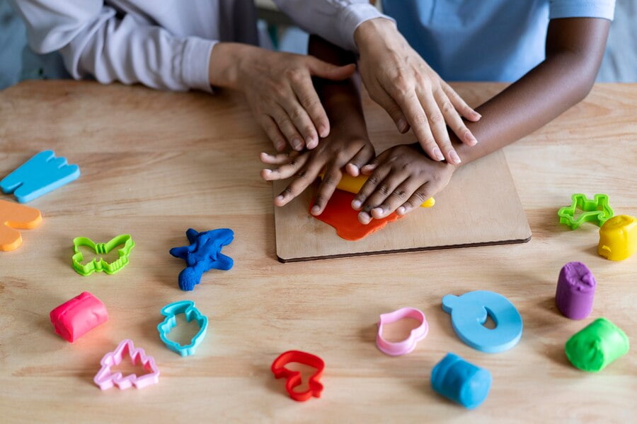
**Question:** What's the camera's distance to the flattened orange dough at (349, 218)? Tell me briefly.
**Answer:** Estimated at 43.2 inches.

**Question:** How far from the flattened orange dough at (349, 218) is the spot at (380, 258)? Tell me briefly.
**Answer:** Around 2.7 inches, point to point.

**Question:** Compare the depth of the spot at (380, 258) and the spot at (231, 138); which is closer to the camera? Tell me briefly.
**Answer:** The spot at (380, 258), by the look of it.

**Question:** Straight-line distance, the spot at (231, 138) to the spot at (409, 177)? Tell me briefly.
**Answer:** Roughly 10.3 inches in a straight line.

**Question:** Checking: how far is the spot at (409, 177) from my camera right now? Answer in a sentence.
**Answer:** It's 43.7 inches away.

